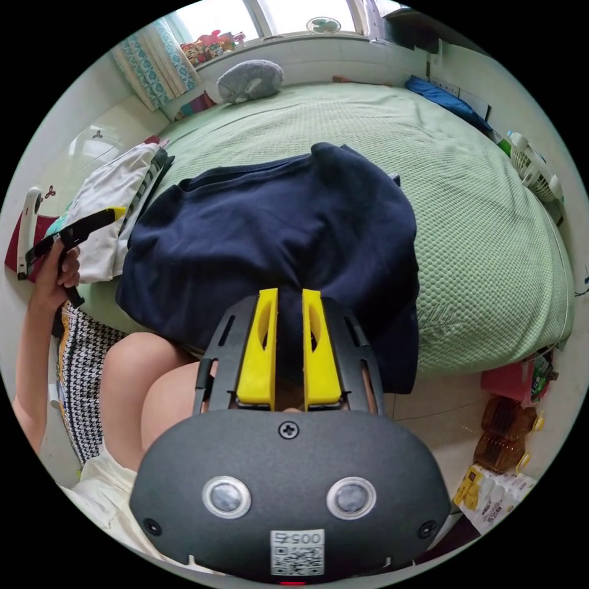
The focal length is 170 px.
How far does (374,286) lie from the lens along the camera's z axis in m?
0.125

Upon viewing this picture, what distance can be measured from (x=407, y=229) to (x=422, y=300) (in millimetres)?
82

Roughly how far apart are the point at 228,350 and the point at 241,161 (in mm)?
377

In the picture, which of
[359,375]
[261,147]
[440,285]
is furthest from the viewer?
[261,147]

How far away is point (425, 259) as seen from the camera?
5.97 inches

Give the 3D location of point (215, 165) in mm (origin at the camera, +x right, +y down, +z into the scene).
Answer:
(-182, -299, 310)

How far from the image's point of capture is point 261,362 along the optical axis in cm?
7.2

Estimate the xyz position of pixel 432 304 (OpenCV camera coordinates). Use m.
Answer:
(0.143, 0.009, 0.145)

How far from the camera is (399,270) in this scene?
116 millimetres

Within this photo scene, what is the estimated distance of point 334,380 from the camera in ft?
0.213

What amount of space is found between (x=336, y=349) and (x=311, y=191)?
0.185m

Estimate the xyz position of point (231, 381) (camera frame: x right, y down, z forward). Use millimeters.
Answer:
(-26, 36, 63)

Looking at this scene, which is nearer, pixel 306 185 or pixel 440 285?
pixel 440 285

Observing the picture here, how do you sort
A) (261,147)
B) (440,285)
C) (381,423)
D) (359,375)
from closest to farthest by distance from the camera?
(381,423) → (359,375) → (440,285) → (261,147)

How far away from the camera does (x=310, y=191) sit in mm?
187

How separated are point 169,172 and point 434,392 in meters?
1.202

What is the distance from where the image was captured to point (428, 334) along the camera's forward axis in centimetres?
14.9

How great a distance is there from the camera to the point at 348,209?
0.154 metres

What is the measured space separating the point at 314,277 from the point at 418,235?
13.1 centimetres

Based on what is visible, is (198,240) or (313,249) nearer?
(313,249)

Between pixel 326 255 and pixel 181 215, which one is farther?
pixel 181 215

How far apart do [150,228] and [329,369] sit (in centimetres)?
35.8

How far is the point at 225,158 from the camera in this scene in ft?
1.018
